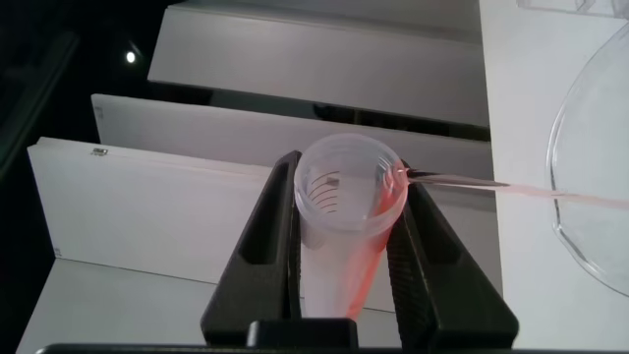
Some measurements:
Between the point at <186, 210> and the point at <460, 45>, which is at greater depth? -> the point at <460, 45>
I want to know how far the point at <101, 316> is from the camera. -> 103.2 cm
Please tell me the depth of the point at <106, 111> as seen from the camera. -> 115.5 cm
distance camera the point at <117, 299> -> 105.1 cm
